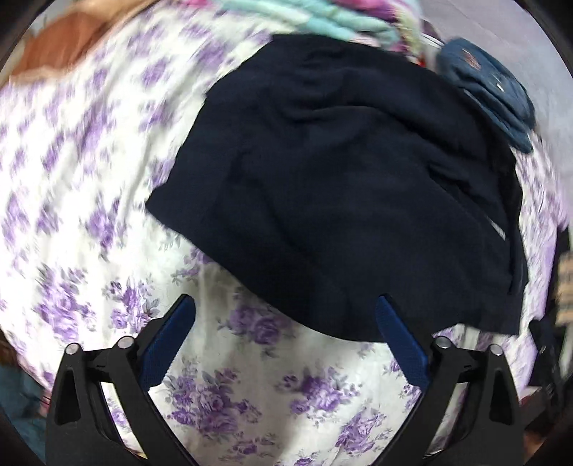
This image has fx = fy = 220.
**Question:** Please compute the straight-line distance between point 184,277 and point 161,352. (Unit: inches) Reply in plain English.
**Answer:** Taking depth into account, point 184,277 and point 161,352 are 2.7 in apart.

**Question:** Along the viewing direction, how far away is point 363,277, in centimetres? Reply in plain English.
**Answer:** Relative to the camera, point 363,277 sits at a depth of 15.0 cm.

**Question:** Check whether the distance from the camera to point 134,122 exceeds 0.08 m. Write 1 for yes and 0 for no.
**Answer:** 1

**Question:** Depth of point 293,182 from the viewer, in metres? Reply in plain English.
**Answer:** The camera is separated from point 293,182 by 0.145 m.

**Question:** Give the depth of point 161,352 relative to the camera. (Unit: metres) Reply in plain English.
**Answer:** The camera sees point 161,352 at a depth of 0.069 m.

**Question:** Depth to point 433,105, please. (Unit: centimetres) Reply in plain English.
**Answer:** The z-distance from the camera to point 433,105 is 19.0 cm.

